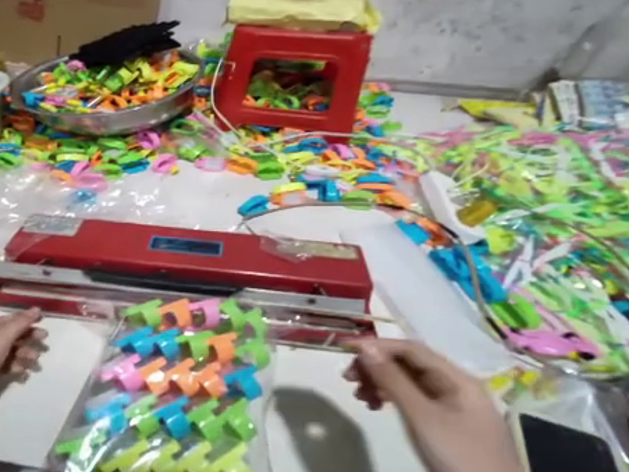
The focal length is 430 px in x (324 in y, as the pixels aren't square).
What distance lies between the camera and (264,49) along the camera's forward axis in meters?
0.750

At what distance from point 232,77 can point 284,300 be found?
1.922 feet

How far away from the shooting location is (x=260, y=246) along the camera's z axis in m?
0.550

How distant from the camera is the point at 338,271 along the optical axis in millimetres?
560

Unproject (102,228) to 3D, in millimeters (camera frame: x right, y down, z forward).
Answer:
(-269, -7, 519)

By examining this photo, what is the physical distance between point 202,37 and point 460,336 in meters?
1.088

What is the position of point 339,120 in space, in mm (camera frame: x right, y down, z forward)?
(52, -312, 911)

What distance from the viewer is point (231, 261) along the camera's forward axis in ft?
1.704

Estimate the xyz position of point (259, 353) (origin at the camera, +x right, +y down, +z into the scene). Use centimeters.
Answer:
(-5.2, 13.6, 41.3)

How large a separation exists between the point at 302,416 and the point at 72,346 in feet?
0.853

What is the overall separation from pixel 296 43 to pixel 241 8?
0.135 m

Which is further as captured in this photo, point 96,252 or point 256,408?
point 96,252

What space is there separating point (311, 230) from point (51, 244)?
0.401 meters

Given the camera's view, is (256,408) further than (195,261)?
No

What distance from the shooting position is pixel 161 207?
0.646 meters

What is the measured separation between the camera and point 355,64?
0.802 m

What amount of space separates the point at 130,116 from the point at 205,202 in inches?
9.95

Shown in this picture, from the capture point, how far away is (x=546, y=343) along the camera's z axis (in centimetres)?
64.4

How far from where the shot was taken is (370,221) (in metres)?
0.770

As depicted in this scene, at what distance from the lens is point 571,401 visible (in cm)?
58.7
